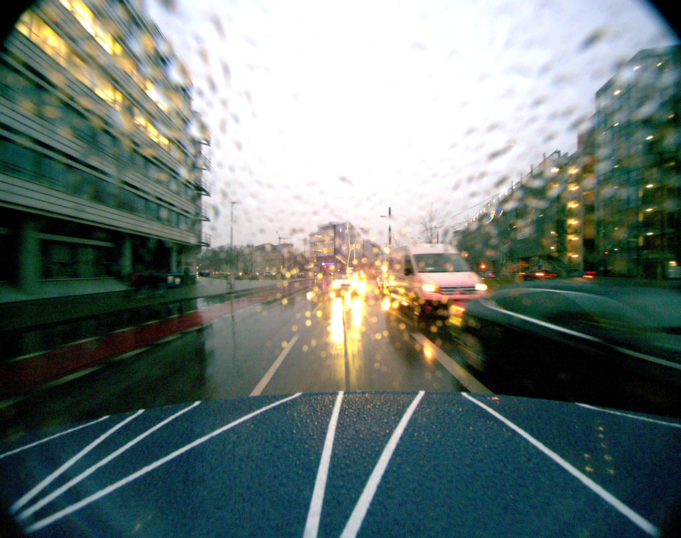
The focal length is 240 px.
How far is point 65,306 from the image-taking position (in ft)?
36.9

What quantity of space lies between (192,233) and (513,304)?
29.5 meters

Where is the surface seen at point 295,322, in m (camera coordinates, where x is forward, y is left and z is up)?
(7.90, 1.54, -1.67)

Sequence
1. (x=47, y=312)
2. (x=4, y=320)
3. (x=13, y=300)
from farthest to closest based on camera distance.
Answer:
(x=13, y=300) → (x=47, y=312) → (x=4, y=320)

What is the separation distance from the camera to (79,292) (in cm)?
1386

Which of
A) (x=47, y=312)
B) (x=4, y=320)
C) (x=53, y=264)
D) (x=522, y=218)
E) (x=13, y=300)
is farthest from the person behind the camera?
(x=522, y=218)

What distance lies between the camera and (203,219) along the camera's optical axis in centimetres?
3024

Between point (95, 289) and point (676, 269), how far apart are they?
58.1m

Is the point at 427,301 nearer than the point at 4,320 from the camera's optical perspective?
Yes

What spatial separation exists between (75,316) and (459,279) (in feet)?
45.3

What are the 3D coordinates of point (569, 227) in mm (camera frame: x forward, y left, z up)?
(45959, -43677, 8491)

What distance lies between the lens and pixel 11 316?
900cm

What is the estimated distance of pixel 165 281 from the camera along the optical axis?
14342 millimetres

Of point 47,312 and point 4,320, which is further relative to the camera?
point 47,312

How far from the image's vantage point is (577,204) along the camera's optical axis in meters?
43.6

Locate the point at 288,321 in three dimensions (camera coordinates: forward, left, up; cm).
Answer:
(807, 179, -169)

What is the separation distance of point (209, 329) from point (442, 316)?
7.02 meters

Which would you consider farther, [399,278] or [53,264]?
[53,264]

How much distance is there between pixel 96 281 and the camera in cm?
1548

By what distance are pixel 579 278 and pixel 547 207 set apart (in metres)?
28.7

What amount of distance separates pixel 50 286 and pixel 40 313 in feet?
15.7

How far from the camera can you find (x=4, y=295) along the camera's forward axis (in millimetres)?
10652

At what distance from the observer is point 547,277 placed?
2509 centimetres
